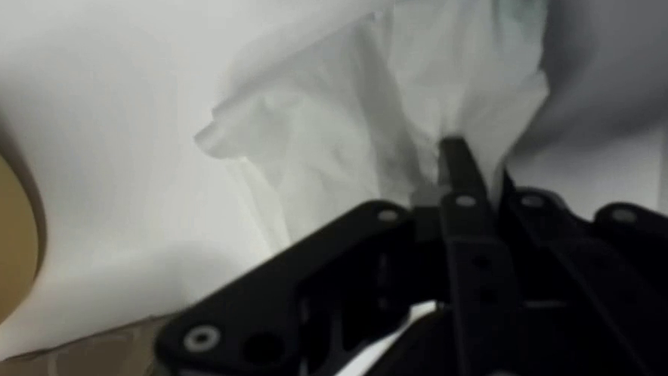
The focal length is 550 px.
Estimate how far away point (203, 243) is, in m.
0.195
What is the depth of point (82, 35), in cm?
17.8
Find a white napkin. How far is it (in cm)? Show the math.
Pixel: (424, 74)
Edge pixels: (216, 157), (542, 72)
Apparent span = sqrt((542 - 216)^2 + (157 - 72)^2) = 337 px
Real span: about 10.5 cm
Distance = focal length * real span / apparent span = 550 * 10.5 / 337 = 17.1 cm
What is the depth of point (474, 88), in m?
0.161
